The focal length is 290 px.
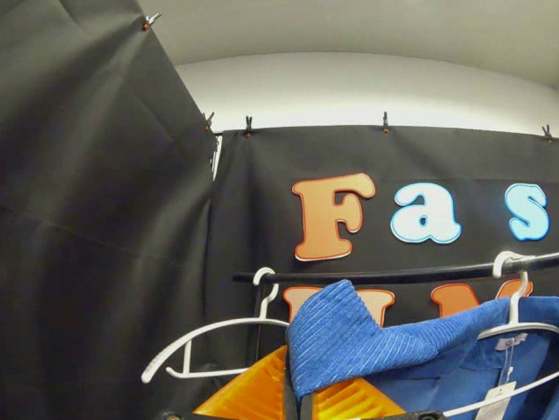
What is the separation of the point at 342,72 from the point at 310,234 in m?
1.534

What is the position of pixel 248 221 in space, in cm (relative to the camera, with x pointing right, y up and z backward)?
(-10.5, -4.3, -96.3)

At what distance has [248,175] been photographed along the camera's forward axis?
1.045 m

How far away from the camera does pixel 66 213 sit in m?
0.397

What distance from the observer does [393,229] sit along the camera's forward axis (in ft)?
2.594

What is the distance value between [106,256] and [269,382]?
531 mm

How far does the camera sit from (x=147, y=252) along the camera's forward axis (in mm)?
638

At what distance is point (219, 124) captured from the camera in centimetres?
118.2

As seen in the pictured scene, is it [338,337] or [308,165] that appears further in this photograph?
[308,165]

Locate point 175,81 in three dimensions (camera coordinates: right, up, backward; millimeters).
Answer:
(-324, 435, -737)

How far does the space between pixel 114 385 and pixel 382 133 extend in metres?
1.204

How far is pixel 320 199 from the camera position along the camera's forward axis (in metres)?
0.908

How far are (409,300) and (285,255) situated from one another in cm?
40.4

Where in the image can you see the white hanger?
(516, 304)

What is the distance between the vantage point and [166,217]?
738 millimetres

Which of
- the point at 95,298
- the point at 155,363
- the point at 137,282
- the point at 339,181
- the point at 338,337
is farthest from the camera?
the point at 339,181

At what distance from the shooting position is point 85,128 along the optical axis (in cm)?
42.9

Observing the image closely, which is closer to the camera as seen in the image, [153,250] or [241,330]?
[153,250]
